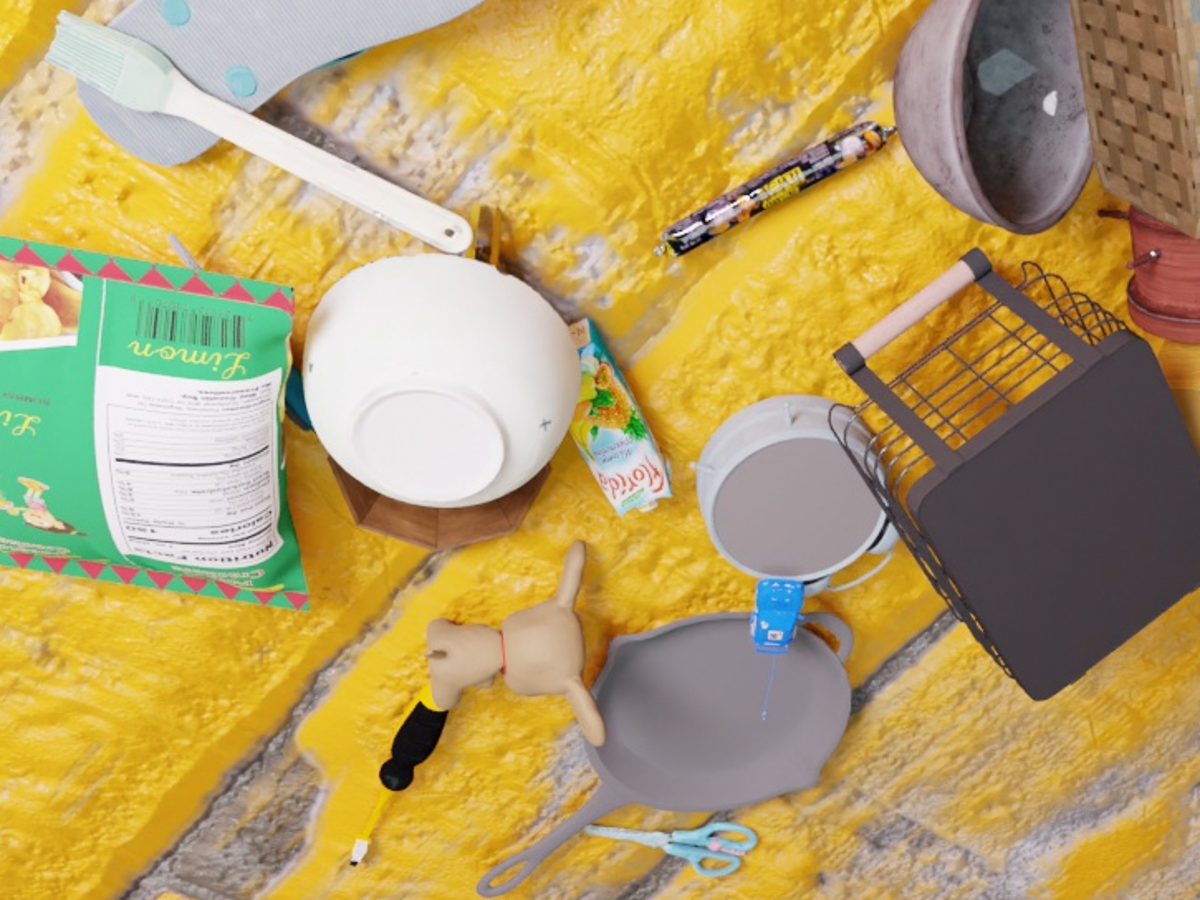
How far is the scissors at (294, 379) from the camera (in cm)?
84.6
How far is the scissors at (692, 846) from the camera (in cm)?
117.8
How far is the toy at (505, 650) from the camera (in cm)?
98.6
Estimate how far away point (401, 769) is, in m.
1.055
